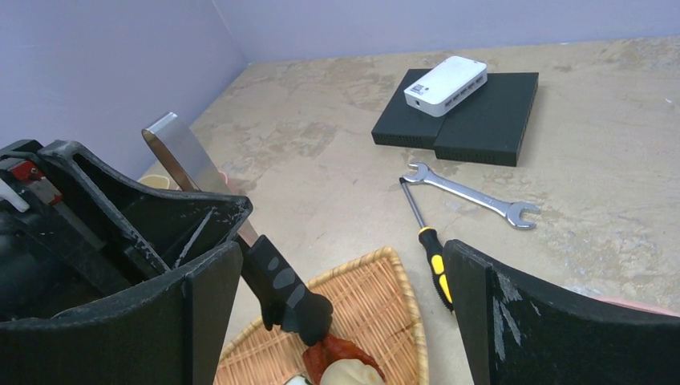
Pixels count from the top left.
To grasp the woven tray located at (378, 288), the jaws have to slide right.
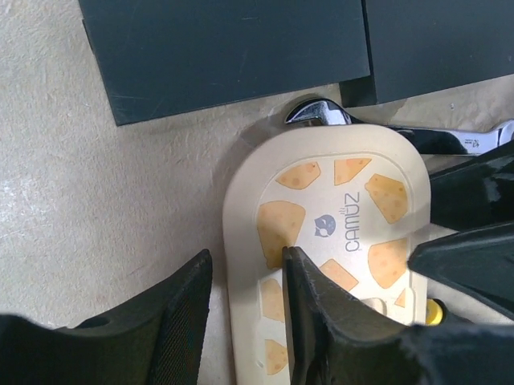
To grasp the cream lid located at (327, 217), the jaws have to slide right.
